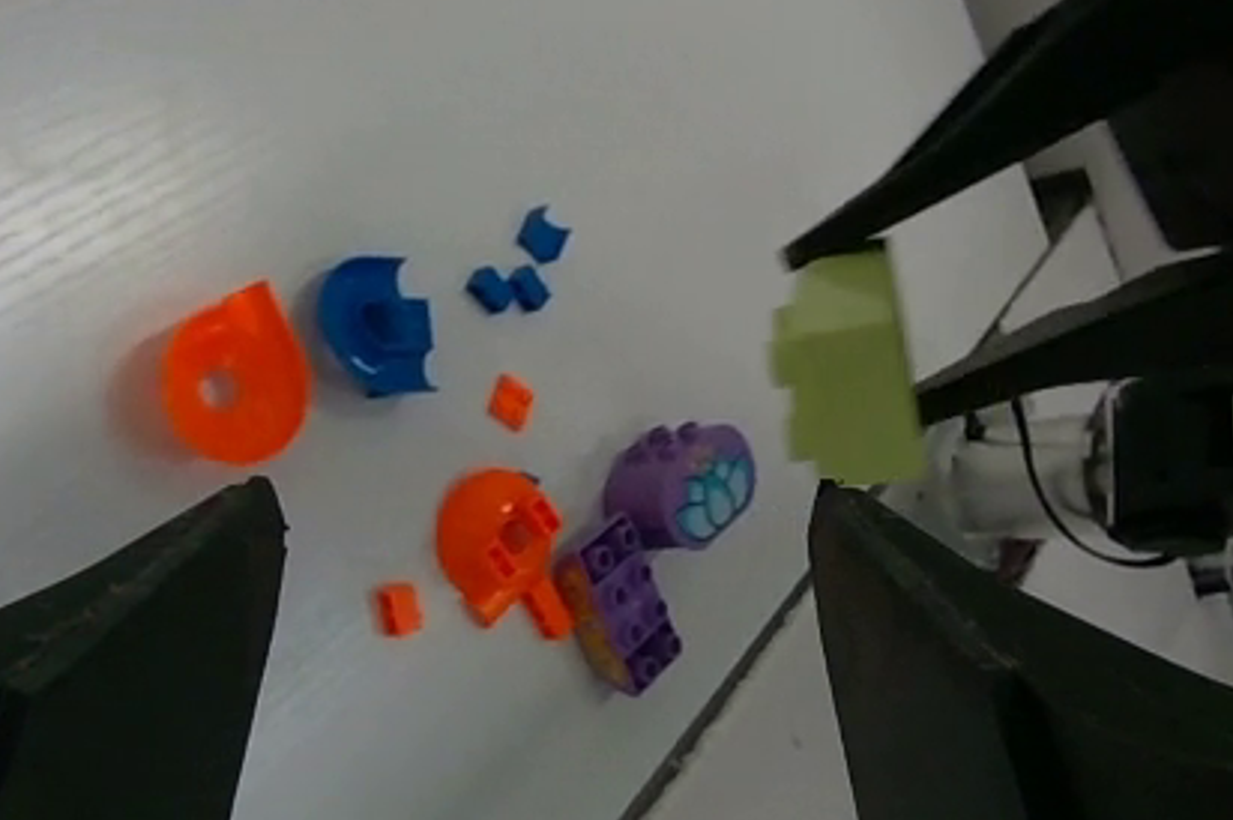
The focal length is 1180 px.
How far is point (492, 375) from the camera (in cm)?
43.3
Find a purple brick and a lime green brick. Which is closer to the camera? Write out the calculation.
Purple brick: pixel (677, 483), depth ≈ 45.1 cm
Lime green brick: pixel (836, 357), depth ≈ 21.0 cm
Comparison: 21.0 < 45.1
Closer: lime green brick
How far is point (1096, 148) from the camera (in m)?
0.86
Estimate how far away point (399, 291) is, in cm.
40.7
